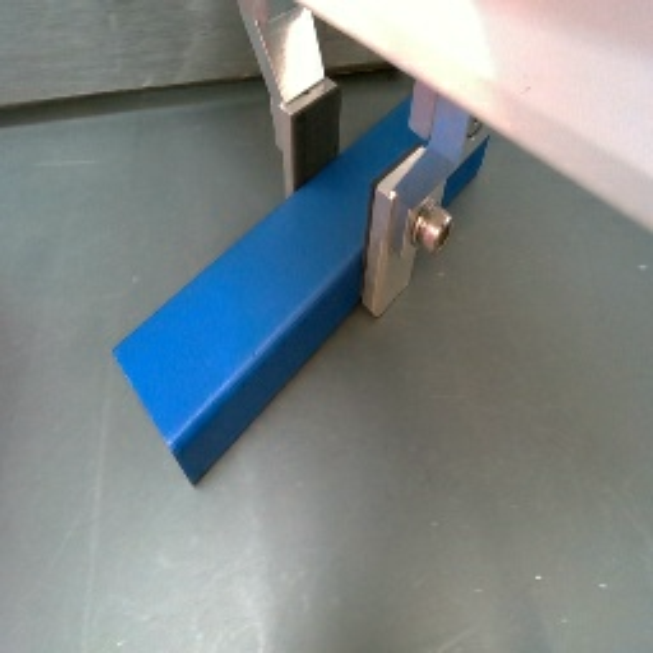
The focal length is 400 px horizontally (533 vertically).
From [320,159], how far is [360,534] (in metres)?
0.104

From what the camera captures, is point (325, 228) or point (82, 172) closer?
point (325, 228)

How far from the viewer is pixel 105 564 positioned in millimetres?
105

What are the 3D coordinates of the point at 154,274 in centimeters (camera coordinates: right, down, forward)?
(-6.2, -1.6, 15.0)

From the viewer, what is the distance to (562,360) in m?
0.131

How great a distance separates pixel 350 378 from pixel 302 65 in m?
0.082

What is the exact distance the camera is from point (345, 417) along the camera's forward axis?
123 millimetres

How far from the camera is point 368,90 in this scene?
202 millimetres

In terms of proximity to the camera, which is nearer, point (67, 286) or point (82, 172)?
point (67, 286)

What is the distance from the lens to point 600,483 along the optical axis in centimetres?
11.3

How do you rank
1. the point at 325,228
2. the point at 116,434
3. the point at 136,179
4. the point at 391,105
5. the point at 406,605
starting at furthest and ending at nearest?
the point at 391,105 > the point at 136,179 > the point at 325,228 > the point at 116,434 > the point at 406,605

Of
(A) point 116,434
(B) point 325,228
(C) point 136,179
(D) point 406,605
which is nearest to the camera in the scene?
(D) point 406,605

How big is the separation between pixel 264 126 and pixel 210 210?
0.156 feet

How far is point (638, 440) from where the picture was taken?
0.119 meters

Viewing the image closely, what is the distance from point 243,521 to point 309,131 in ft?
0.332

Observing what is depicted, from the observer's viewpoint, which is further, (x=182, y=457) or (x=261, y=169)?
(x=261, y=169)

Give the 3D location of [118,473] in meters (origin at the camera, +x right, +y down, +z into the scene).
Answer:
(-0.059, 0.032, 0.116)

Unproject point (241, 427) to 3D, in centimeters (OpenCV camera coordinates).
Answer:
(-2.4, 2.2, 12.1)

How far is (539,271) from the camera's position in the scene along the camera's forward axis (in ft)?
0.488

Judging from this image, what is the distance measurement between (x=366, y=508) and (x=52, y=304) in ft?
0.404

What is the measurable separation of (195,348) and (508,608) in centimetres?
9.9

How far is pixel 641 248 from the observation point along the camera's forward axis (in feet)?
0.502

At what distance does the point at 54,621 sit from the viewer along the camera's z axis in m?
0.099
